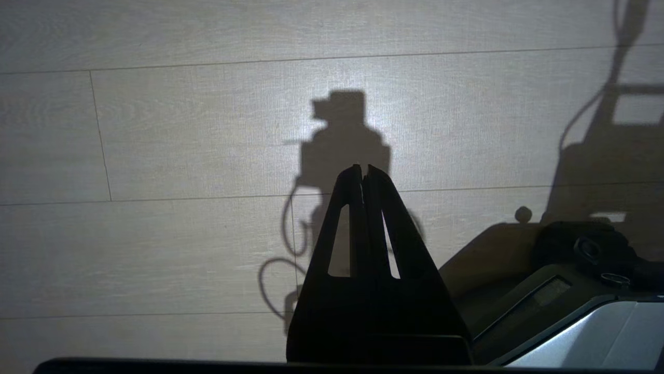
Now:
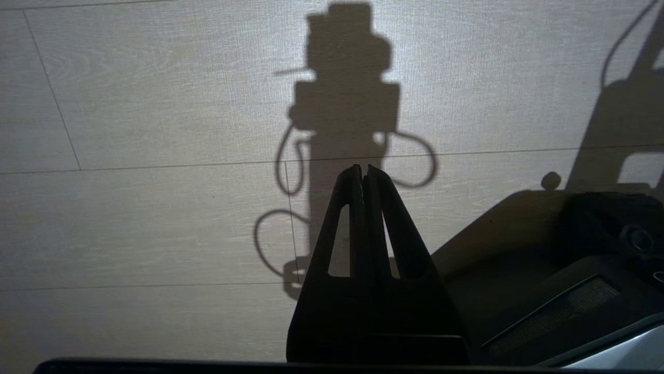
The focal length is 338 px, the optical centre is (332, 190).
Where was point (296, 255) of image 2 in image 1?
[297, 284]
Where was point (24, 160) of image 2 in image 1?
[63, 192]
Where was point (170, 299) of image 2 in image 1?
[175, 329]
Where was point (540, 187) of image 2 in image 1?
[515, 220]
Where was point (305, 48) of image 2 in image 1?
[311, 101]
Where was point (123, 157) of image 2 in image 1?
[150, 189]
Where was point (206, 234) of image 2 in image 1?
[216, 262]
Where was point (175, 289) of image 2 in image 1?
[181, 317]
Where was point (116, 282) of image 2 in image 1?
[126, 310]
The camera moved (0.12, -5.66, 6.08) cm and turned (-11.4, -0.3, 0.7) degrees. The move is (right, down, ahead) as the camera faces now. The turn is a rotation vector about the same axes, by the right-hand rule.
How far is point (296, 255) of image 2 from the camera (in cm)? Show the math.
In image 1: (297, 284)
Lens distortion: small
Corrected for the turn = (297, 284) rotated by (11.4, 0.3, -0.7) degrees = (301, 215)
Disparity in y = 215 - 255 = -40 px
Pixels from centre = 215 - 190 = 25 px
Depth = (focal length * move down - pixels from centre * move ahead) / disparity = (338 * (-5.66) - 25 * 6.08) / (-40) = (-1913.08 - 152) / (-40) = -2065.08 / (-40) = 51.6 cm
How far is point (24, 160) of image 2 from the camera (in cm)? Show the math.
In image 1: (63, 192)
Lens distortion: small
Corrected for the turn = (63, 192) rotated by (11.4, 0.3, -0.7) degrees = (61, 127)
Disparity in x = 61 - 24 = 37 px
Pixels from centre = 61 - 332 = -271 px
Depth = (focal length * move right - pixels from centre * move ahead) / disparity = (338 * 0.12 - (-271) * 6.08) / 37 = (40.56 - (-1647.68)) / 37 = 1688.24 / 37 = 45.6 cm
